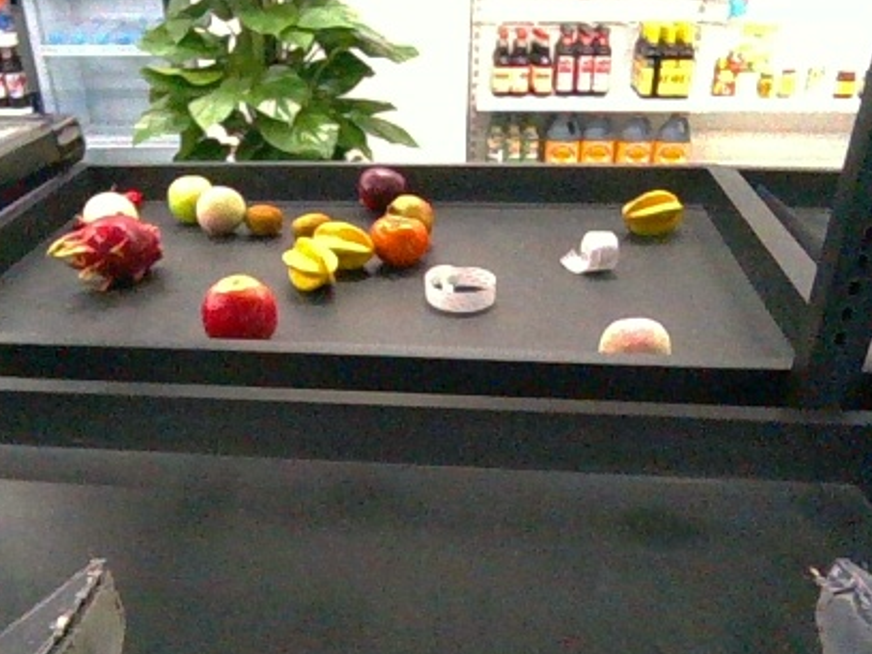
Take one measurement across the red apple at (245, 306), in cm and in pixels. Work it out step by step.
Physical size: about 9.2 cm
Endpoints: (201, 306), (276, 306)
Size in the image = 276 - 201 = 75 px
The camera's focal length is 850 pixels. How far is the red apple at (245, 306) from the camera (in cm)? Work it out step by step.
Distance from the camera = focal length * physical size / size in the image = 850 * 9.2 / 75 = 104.3 cm
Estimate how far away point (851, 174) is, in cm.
70.7
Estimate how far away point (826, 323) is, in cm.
76.7
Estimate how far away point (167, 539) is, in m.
0.751
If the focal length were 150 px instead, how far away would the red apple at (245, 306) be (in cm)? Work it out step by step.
Distance from the camera = focal length * physical size / size in the image = 150 * 9.2 / 75 = 18.4 cm
